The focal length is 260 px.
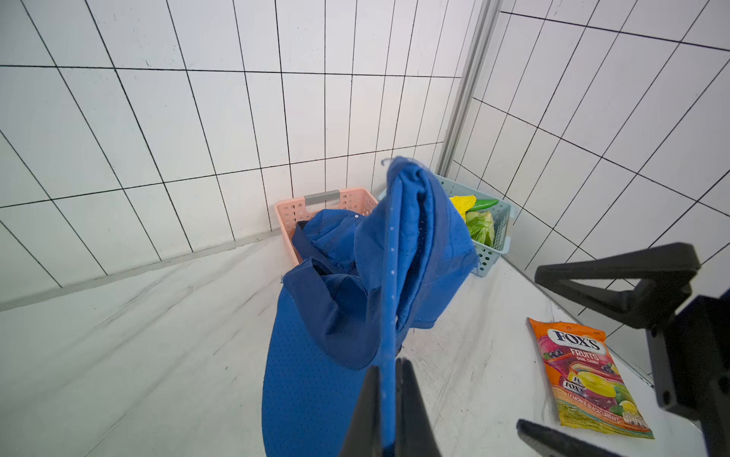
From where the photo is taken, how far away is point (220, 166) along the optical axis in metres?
0.46

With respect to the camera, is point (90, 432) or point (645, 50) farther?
point (645, 50)

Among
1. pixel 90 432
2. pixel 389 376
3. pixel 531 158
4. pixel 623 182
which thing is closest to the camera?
pixel 389 376

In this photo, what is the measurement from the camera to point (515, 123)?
0.58 metres

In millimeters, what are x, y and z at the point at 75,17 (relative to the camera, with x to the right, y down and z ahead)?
(-327, -213, 277)

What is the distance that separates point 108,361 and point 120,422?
8.6 cm

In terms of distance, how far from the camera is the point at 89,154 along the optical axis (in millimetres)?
343

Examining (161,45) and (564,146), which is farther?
(564,146)

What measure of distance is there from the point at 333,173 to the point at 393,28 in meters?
0.29

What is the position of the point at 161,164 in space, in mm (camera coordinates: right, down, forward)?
(-339, -95, 400)

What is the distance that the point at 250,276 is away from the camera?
0.47 m

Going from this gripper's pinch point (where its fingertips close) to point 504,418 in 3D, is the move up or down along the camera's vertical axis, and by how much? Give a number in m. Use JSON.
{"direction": "down", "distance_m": 0.202}

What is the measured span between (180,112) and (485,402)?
1.980 ft

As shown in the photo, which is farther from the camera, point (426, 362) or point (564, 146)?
point (564, 146)

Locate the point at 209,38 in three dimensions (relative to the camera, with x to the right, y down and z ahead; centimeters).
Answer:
(-23.1, -24.6, 35.1)

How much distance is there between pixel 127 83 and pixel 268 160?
0.688ft

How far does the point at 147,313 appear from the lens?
0.40 metres

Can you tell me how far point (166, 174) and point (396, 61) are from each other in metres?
0.47

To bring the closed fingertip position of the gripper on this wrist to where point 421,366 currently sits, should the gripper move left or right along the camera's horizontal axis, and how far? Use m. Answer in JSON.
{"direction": "right", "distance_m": 0.069}

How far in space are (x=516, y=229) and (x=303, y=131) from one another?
539 millimetres

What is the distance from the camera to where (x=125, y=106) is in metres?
0.34

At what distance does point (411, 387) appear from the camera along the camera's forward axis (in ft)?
0.26

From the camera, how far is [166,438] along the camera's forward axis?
29.9cm

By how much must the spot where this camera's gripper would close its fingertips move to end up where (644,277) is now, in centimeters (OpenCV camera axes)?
(15.3, -2.5, 5.2)

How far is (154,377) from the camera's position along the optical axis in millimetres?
338

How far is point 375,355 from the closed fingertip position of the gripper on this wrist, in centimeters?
0.7

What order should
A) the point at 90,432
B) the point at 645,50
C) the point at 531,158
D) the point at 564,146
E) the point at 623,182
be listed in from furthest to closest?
the point at 531,158
the point at 564,146
the point at 623,182
the point at 645,50
the point at 90,432
